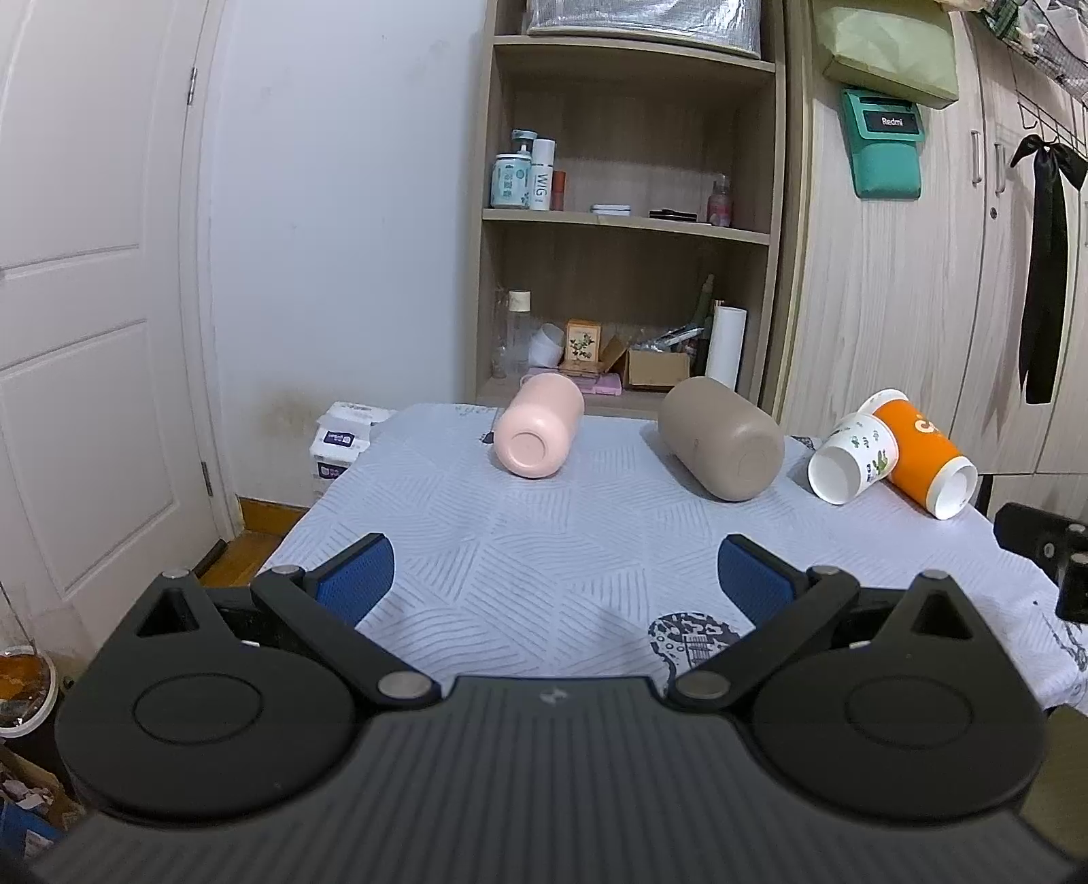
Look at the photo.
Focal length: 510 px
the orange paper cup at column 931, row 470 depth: 350 mm
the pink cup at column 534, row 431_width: 54 mm
